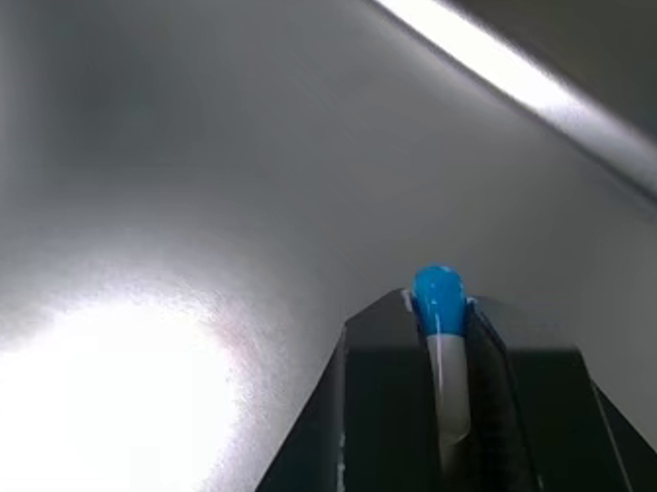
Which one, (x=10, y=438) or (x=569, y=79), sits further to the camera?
(x=569, y=79)

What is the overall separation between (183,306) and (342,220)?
0.027m

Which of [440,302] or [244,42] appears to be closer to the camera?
[440,302]

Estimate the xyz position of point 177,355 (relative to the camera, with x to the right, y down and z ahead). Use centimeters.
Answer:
(-2.1, 1.5, 10.7)

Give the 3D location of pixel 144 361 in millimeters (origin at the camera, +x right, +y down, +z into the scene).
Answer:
(-25, 16, 106)

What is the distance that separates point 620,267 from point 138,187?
7.6cm

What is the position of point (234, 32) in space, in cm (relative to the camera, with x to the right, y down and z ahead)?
(-1.7, -3.9, 14.2)

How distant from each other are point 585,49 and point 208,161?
6.7cm

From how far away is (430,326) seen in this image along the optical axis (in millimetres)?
98

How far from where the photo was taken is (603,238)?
120 millimetres

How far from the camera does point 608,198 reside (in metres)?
0.125

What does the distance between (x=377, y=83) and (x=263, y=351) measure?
55 mm

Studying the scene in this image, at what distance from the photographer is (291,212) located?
0.120m

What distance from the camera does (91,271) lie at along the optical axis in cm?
11.3

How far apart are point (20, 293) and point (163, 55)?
5.1cm

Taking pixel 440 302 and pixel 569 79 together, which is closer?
pixel 440 302

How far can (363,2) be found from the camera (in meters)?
0.147

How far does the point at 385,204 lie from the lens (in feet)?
0.399

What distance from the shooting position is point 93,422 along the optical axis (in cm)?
10.2

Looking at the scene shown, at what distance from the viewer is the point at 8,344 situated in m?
0.107

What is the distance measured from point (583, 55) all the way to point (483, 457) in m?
0.079
